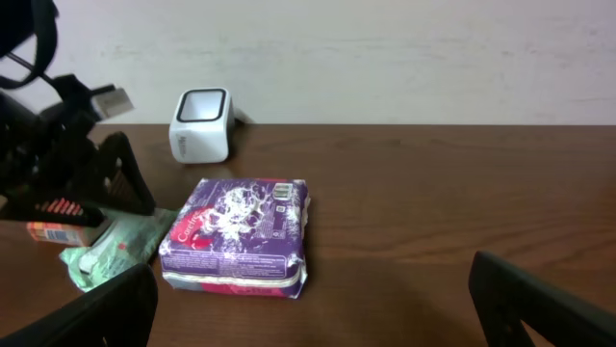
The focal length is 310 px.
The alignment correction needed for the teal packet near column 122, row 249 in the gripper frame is 0.171 metres left and 0.114 metres down.
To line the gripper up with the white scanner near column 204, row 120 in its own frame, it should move 0.153 metres left and 0.052 metres down.
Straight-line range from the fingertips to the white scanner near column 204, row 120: 0.415 metres.
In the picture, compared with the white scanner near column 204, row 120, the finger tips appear lower.
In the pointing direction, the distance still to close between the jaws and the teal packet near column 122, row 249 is 0.160 metres.
